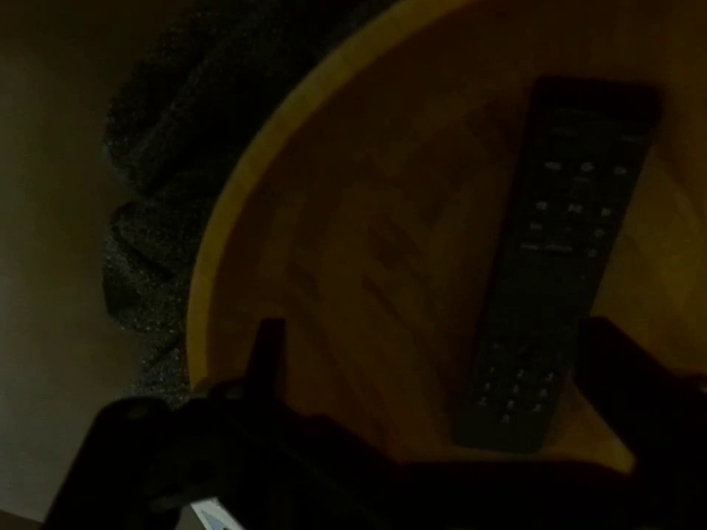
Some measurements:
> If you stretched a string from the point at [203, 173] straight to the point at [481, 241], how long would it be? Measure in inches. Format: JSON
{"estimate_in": 5.3}
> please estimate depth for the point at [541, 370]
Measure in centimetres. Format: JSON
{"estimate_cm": 26.1}
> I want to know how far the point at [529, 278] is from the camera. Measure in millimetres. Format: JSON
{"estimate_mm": 236}
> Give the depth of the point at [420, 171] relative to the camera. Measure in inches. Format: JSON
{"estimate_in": 9.3}
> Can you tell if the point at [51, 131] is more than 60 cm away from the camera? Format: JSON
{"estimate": false}
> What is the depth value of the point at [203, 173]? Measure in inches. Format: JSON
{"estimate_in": 9.3}
